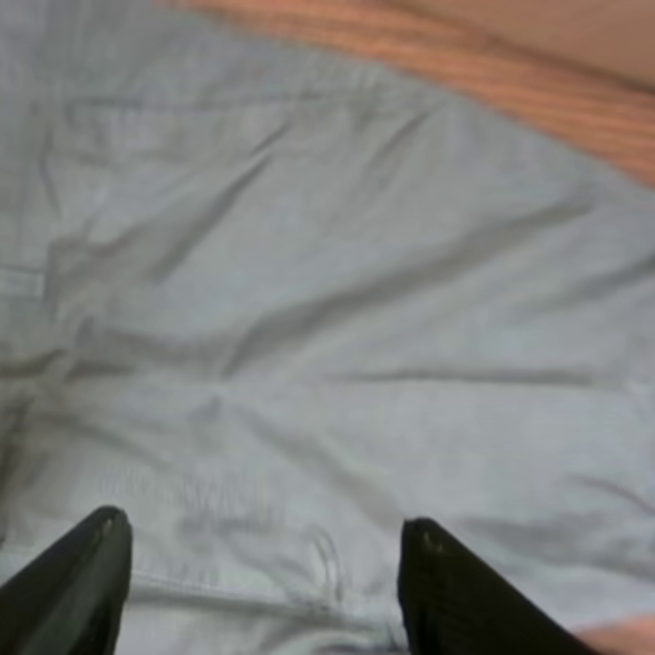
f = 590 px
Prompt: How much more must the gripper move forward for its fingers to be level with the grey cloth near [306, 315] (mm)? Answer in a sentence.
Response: The remaining forward travel before the fingers are even with the grey cloth near [306, 315] is 201 millimetres.

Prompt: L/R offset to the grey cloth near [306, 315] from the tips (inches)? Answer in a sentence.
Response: Laterally, the grey cloth near [306, 315] lies away from the gripper tips by 0.7 inches to the right.

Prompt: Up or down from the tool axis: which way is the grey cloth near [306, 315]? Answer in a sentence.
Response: In the gripper's own frame, pointing straight at the grey cloth near [306, 315] requires the gripper to move down.

